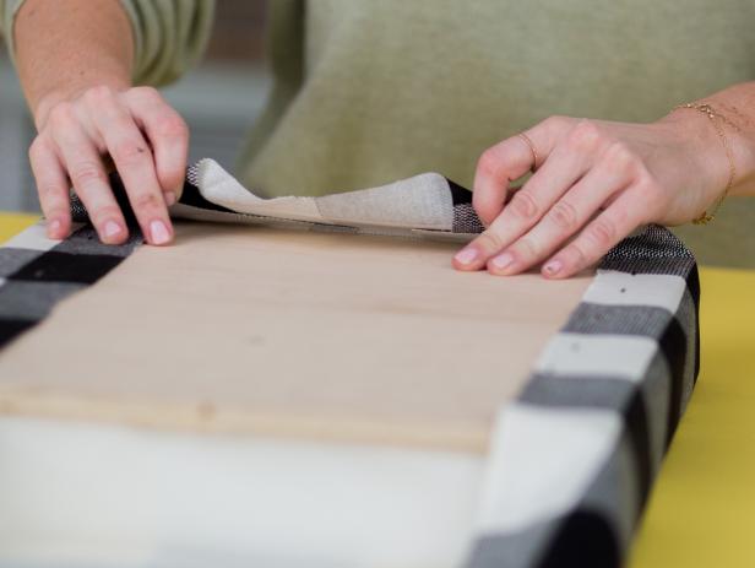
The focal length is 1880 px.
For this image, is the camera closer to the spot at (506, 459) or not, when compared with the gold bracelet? Yes
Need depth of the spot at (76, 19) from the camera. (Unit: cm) 112.3
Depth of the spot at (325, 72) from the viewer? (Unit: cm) 127.6
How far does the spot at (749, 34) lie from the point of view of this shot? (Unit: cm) 123.3
